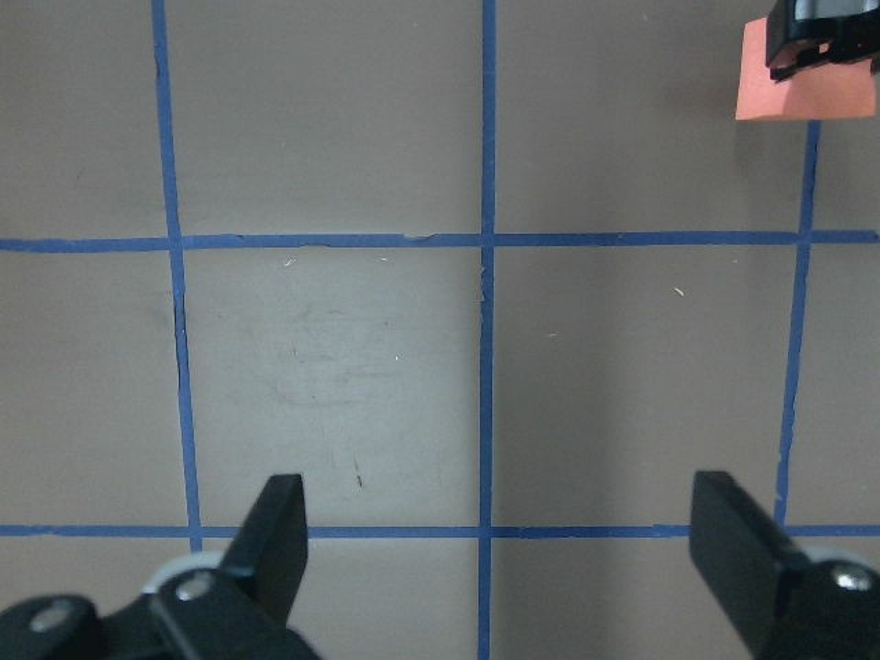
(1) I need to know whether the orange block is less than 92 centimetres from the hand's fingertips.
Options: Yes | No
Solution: Yes
